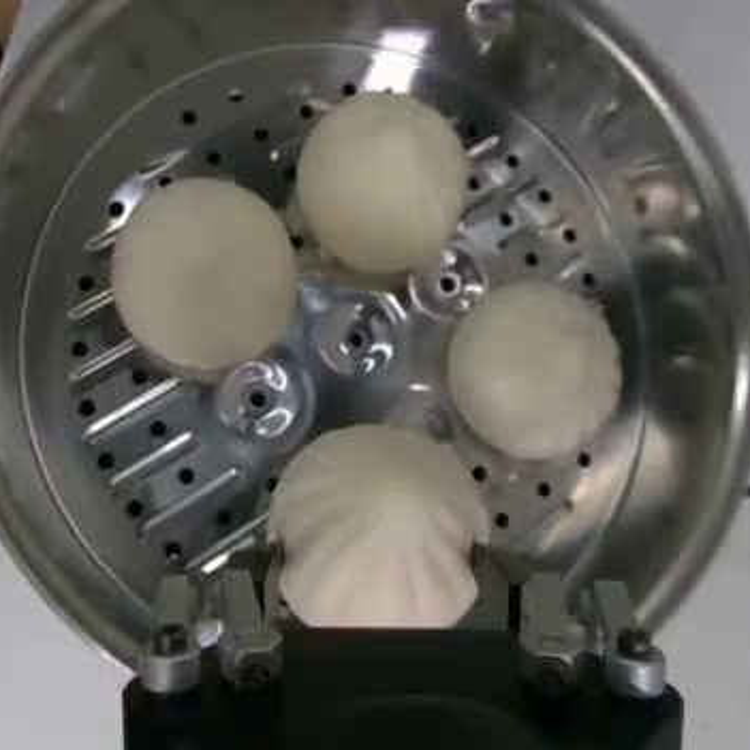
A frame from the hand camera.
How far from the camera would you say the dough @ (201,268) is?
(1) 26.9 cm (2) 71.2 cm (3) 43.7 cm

(1)

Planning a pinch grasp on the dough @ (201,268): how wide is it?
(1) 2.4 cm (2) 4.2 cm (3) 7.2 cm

(3)

